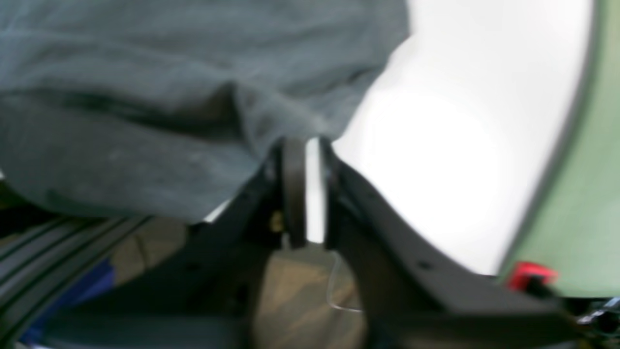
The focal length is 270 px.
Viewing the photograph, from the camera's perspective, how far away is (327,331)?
1138 millimetres

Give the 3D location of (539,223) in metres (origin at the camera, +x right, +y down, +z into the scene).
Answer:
(0.182, 0.038, 0.209)

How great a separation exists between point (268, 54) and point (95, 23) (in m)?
0.09

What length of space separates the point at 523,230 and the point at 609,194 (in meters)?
0.07

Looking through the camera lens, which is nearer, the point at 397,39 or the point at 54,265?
the point at 397,39

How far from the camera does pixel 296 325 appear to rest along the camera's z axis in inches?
44.09

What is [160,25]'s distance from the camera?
5.29 inches

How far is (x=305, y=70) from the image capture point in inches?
5.45

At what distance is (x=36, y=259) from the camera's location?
0.898 ft

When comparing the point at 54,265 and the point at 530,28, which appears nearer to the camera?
the point at 530,28

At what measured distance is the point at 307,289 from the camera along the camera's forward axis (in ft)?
3.53

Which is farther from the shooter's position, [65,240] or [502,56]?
[65,240]

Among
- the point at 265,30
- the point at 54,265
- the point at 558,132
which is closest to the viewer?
the point at 265,30

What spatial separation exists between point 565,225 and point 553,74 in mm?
120

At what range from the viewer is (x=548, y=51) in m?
0.17

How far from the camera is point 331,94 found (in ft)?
0.48

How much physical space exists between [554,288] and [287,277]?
93.7 centimetres

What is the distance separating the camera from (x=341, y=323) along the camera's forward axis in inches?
44.47

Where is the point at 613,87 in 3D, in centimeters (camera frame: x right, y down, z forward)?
(21.0, -6.1, 17.9)

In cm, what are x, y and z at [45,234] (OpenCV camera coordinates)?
(-30.7, 6.9, 30.2)

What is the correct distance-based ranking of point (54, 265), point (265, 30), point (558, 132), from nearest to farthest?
1. point (265, 30)
2. point (558, 132)
3. point (54, 265)

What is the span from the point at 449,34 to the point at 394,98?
52 mm

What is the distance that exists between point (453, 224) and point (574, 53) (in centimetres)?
14.2
